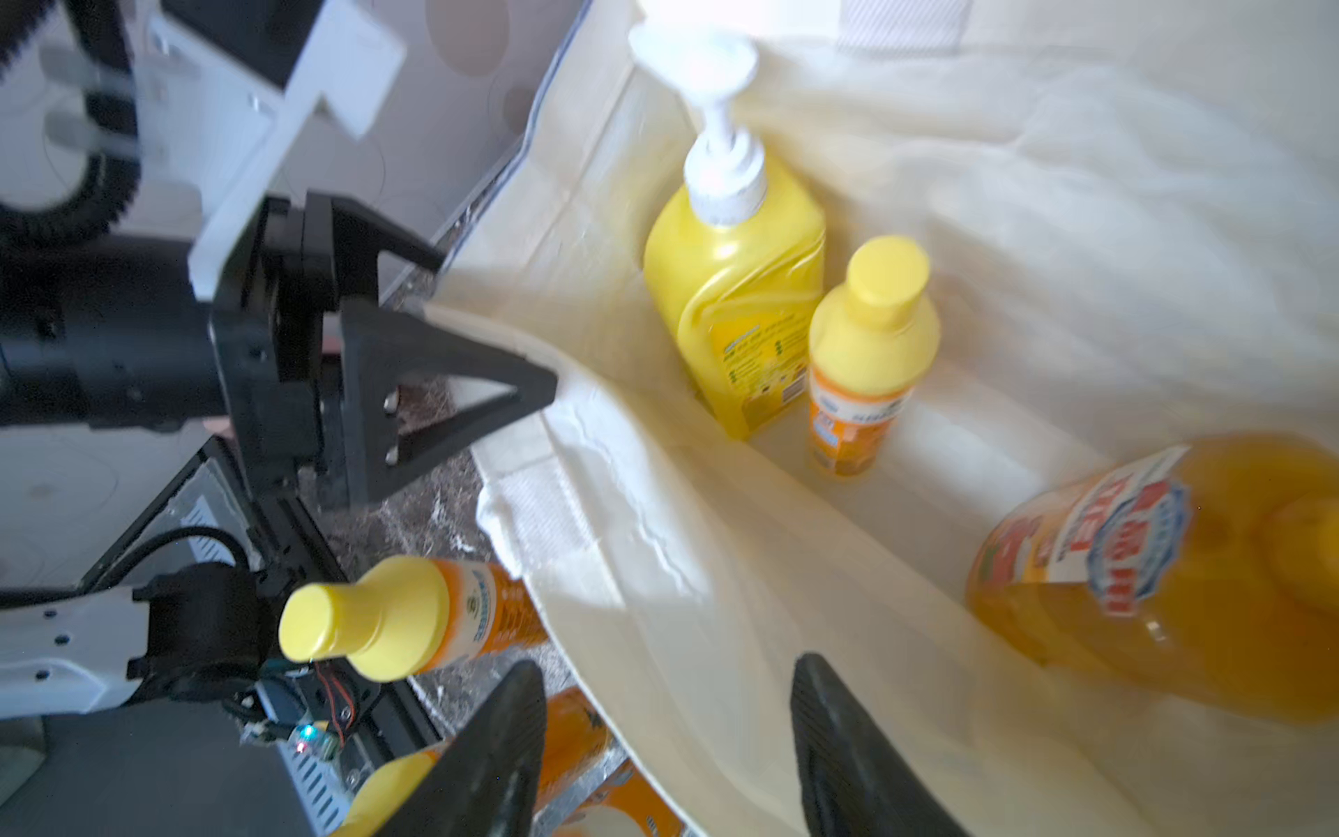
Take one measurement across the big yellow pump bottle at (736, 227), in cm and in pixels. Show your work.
Real size: about 8.7 cm
Edge pixels: (650, 233), (824, 222)
Apparent size = sqrt((824 - 650)^2 + (233 - 222)^2) = 174 px
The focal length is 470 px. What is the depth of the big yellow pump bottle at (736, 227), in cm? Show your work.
Depth = focal length * real size / apparent size = 470 * 8.7 / 174 = 23.5 cm
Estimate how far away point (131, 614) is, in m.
0.33
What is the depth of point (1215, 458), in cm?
17.3
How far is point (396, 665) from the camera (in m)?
0.22
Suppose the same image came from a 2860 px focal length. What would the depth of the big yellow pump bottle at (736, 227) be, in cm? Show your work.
Depth = focal length * real size / apparent size = 2860 * 8.7 / 174 = 143.0 cm
